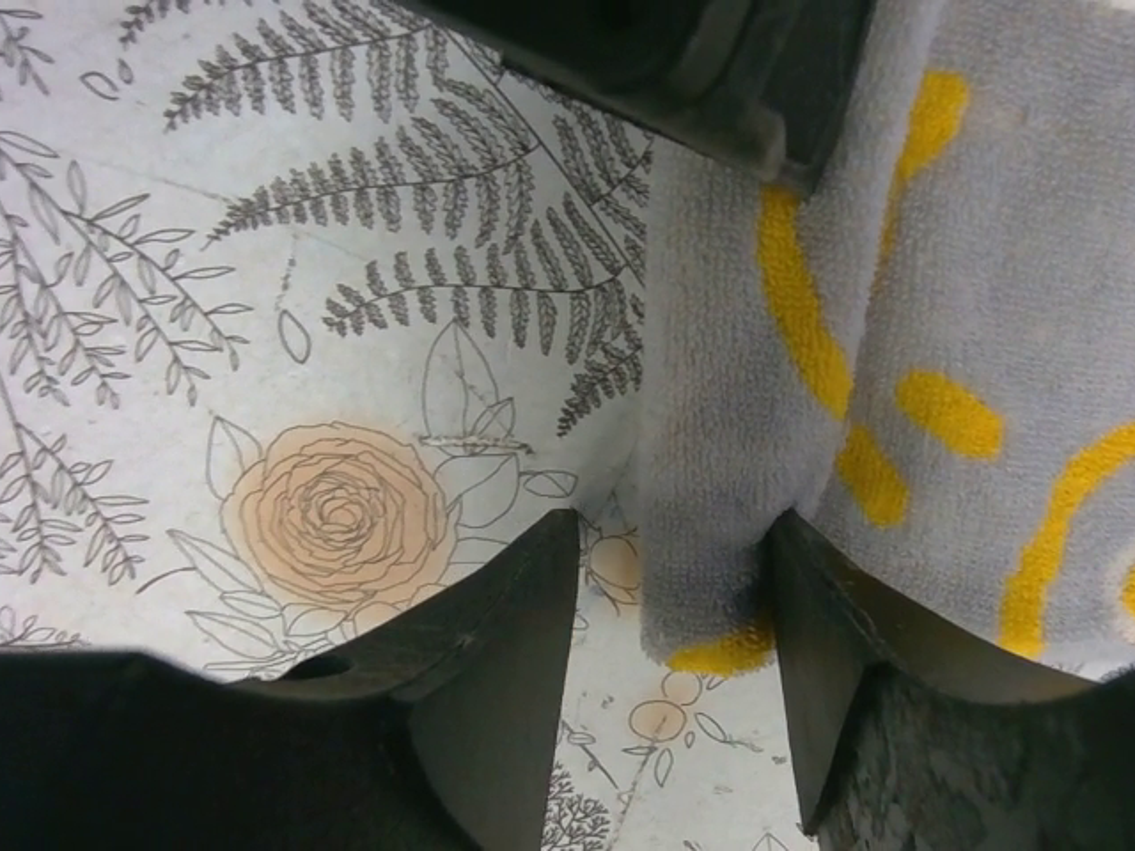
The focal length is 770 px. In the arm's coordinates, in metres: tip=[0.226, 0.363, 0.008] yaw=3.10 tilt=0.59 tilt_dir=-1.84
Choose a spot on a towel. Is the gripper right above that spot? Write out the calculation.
Towel: at (1047, 355)
Spot straight below the gripper: (671, 524)
Gap right in the picture ~ 0.069 m
Gap up in the picture ~ 0.033 m
Picture right, in the arm's axes = (cos(yaw), sin(yaw)) = (cos(3.10), sin(3.10)) = (-0.999, 0.042)
Picture up, in the arm's axes = (-sin(yaw), cos(yaw)) = (-0.042, -0.999)
Move = gap right * picture right + gap up * picture up = 0.069 * (-0.999, 0.042) + 0.033 * (-0.042, -0.999) = (-0.070, -0.030) m
Target = tip + move = (0.226, 0.363) + (-0.070, -0.030) = (0.156, 0.333) m
Distance to move = sqrt((-0.070)**2 + (-0.030)**2) = 0.076 m
Lined up (within 0.02 m)? 0.076 >= 0.02, so no
